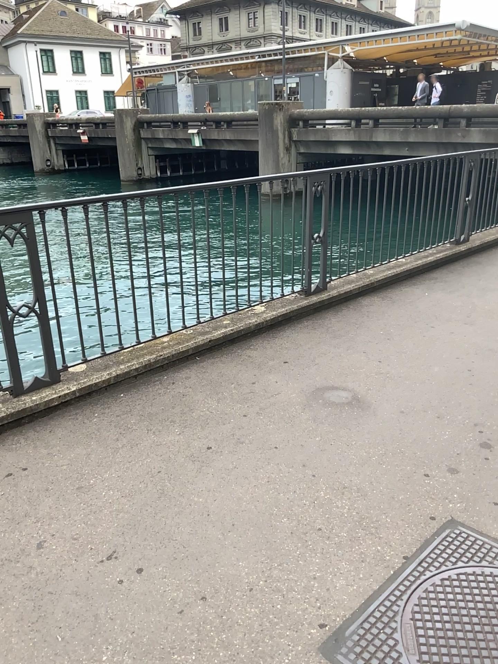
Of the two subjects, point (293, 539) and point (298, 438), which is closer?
point (293, 539)

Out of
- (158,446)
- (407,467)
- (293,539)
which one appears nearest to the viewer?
(293,539)

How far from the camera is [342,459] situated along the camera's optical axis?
2631mm

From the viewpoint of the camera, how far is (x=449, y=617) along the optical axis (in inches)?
70.4

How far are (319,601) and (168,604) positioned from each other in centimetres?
51

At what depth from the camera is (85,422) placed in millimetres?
2994

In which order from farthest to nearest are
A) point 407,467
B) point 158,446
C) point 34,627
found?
point 158,446 > point 407,467 > point 34,627

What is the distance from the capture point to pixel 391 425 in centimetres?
291

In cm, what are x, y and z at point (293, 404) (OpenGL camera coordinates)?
(26, -45, -314)

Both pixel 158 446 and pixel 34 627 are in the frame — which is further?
pixel 158 446

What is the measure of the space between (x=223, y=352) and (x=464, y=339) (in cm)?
175

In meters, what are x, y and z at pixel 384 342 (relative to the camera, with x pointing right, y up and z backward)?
(0.98, -0.13, -3.99)

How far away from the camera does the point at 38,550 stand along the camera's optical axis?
6.91 ft

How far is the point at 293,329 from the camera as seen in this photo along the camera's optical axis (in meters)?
4.27

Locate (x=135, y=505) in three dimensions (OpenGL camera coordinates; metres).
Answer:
(-0.48, -0.77, -2.34)

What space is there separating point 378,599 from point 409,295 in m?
3.46

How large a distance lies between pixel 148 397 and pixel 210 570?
1.43m

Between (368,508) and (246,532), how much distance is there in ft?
1.71

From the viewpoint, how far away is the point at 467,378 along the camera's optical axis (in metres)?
3.42

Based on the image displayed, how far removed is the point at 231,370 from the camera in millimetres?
3576

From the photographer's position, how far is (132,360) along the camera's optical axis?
11.8 ft

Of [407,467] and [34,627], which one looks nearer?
[34,627]

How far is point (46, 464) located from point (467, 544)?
1869 mm
